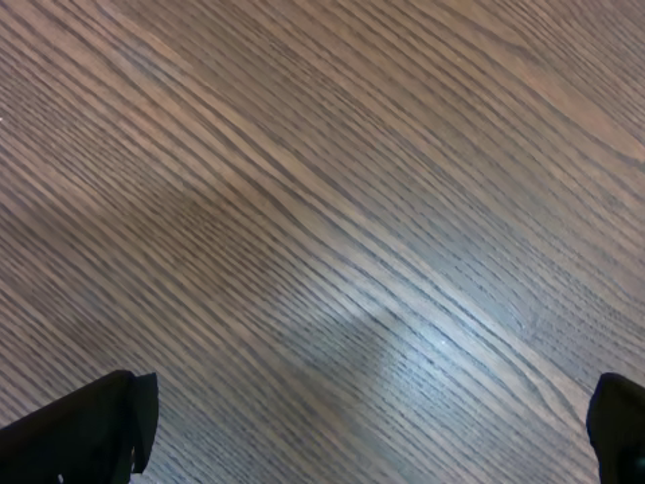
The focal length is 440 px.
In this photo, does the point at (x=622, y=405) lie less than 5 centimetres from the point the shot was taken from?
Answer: no
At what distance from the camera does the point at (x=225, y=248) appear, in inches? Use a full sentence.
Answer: Along the camera's viewing axis, the point at (x=225, y=248) is 7.3 inches out.
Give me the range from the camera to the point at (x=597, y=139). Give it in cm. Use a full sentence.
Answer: Looking through the camera, the point at (x=597, y=139) is about 21.1 centimetres away.
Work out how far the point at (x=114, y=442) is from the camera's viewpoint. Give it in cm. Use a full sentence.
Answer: The point at (x=114, y=442) is at a depth of 8.6 centimetres.
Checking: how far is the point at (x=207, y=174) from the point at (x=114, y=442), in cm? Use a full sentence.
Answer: A straight line from the point at (x=207, y=174) to the point at (x=114, y=442) would be 12.3 centimetres long.
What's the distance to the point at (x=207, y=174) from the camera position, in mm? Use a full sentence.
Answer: Along the camera's viewing axis, the point at (x=207, y=174) is 189 millimetres out.
